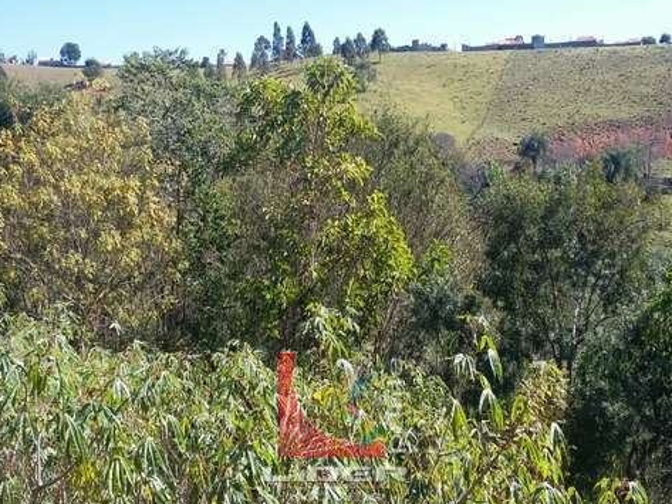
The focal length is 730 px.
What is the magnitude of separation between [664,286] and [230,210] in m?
8.14

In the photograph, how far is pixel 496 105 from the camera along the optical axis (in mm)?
63937

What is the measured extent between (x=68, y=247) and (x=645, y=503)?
1135 centimetres

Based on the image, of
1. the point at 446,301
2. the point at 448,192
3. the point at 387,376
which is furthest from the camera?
the point at 448,192

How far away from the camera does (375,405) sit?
149 inches

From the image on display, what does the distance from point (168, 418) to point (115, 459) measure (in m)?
0.33

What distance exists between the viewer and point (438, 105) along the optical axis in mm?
65044

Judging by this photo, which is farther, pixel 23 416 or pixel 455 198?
pixel 455 198

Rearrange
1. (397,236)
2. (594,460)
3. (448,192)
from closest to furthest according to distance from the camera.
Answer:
(397,236)
(594,460)
(448,192)

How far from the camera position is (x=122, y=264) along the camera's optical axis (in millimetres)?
12558

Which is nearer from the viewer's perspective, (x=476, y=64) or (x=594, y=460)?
(x=594, y=460)

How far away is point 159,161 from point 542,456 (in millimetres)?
13122

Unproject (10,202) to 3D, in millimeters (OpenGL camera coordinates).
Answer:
(-5376, 823, -12002)

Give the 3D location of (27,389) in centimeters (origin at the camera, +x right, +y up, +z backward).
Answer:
(-137, -61, -324)

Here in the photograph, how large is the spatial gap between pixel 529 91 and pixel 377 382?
65341mm

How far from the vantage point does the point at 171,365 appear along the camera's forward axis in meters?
4.46

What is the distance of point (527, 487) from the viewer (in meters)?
3.09

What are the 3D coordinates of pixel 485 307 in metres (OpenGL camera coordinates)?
(2.95, -1.09, -14.45)

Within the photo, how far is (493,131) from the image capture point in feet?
190

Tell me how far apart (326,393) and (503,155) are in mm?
51689

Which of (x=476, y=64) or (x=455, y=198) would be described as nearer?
(x=455, y=198)

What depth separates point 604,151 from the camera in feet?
149

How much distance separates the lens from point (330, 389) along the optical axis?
3.42 meters
